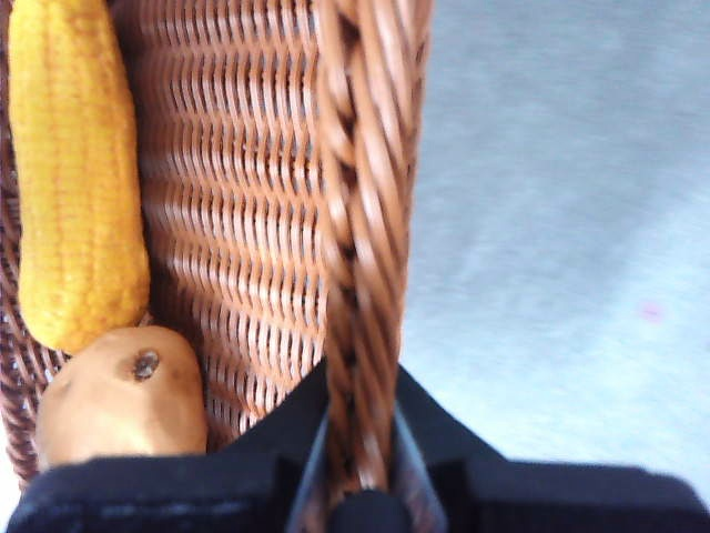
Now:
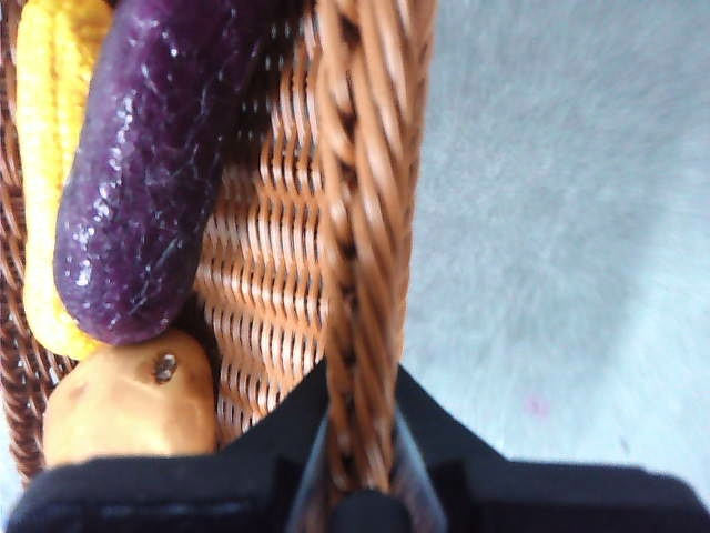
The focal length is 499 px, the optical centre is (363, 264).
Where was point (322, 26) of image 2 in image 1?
moved
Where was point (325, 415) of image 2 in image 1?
on the gripper
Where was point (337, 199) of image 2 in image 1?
moved
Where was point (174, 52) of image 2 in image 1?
out of view
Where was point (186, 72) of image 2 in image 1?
out of view
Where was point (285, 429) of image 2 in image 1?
on the gripper
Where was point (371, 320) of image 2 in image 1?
moved
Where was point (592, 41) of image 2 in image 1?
out of view
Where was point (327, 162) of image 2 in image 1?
moved
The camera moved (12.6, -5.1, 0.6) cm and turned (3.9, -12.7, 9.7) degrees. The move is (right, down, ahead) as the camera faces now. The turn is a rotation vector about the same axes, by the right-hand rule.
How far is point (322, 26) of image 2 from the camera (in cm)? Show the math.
Same point in image 1: it moved, so can't triangulate
Estimated depth ≈ 9.0 cm
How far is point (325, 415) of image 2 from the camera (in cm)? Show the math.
Same point in image 1: it moves with the camera, so can't triangulate
Estimated depth ≈ 9.3 cm
